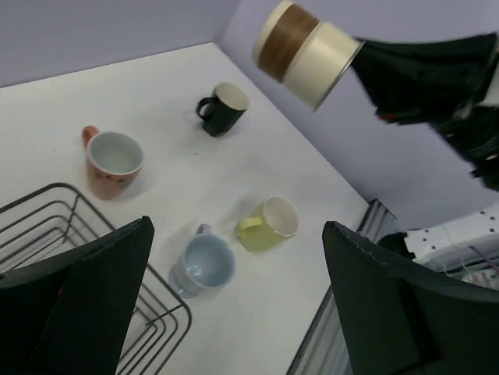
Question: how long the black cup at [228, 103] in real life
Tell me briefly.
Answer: Maybe 12.3 cm.

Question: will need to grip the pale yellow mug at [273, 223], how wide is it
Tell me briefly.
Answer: roughly 7.4 cm

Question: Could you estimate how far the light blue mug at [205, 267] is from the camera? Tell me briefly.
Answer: Maybe 51.5 cm.

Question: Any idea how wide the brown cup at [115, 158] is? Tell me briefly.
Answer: roughly 8.2 cm

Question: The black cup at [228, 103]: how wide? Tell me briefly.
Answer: Around 8.0 cm, I'd say.

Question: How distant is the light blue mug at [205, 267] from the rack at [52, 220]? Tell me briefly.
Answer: It comes to 24.7 cm.

